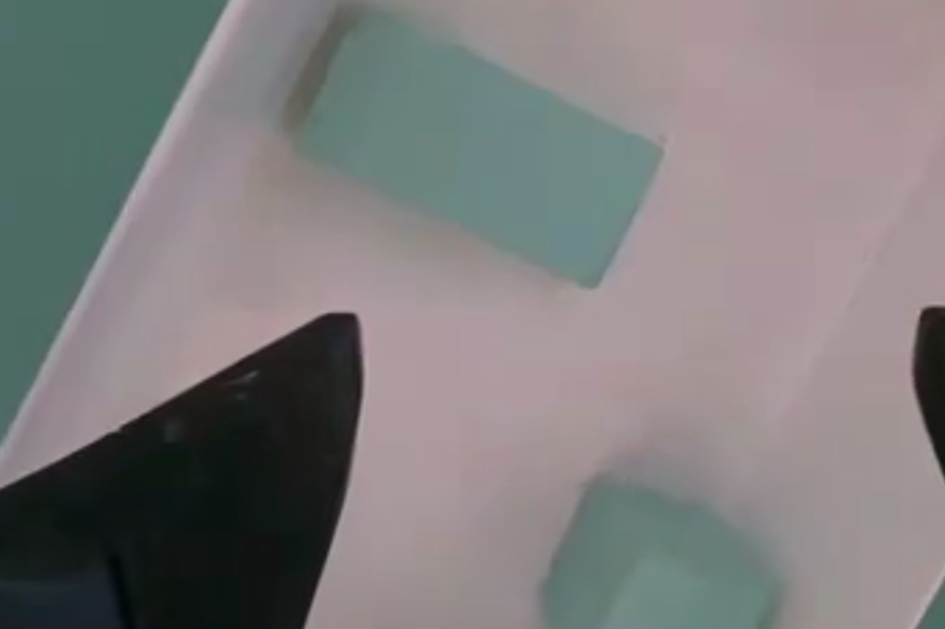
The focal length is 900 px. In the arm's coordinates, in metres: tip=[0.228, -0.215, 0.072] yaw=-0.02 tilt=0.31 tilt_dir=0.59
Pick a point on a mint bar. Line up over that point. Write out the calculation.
Mint bar: at (469, 145)
Spot straight below the gripper: (519, 237)
Gap right in the picture ≈ -0.009 m
Gap up in the picture ≈ 0.018 m
Picture right, in the arm's axes = (cos(yaw), sin(yaw)) = (cos(-0.02), sin(-0.02)) = (1.000, -0.020)
Picture up, in the arm's axes = (-sin(yaw), cos(yaw)) = (0.020, 1.000)
Move = gap right × picture right + gap up × picture up = -0.009 × (1.000, -0.020) + 0.018 × (0.020, 1.000) = (-0.009, 0.018) m
Goal = tip + move = (0.228, -0.215) + (-0.009, 0.018) = (0.219, -0.197) m
Distance to move = √((-0.009)² + 0.018²) = 0.02012 m
Lined up before moving (within 0.02 m)? 0.02012 ≥ 0.02, so no
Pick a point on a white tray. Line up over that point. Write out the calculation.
White tray: at (827, 106)
Spot straight below the gripper: (519, 237)
Gap right in the picture ≈ 0.069 m
Gap up in the picture ≈ 0.023 m
Picture right, in the arm's axes = (cos(yaw), sin(yaw)) = (cos(-0.02), sin(-0.02)) = (1.000, -0.020)
Picture up, in the arm's axes = (-sin(yaw), cos(yaw)) = (0.020, 1.000)
Move = gap right × picture right + gap up × picture up = 0.069 × (1.000, -0.020) + 0.023 × (0.020, 1.000) = (0.069, 0.022) m
Goal = tip + move = (0.228, -0.215) + (0.069, 0.022) = (0.297, -0.193) m
Distance to move = √(0.069² + 0.022²) = 0.072 m
Lined up before moving (within 0.02 m)? 0.072 ≥ 0.02, so no
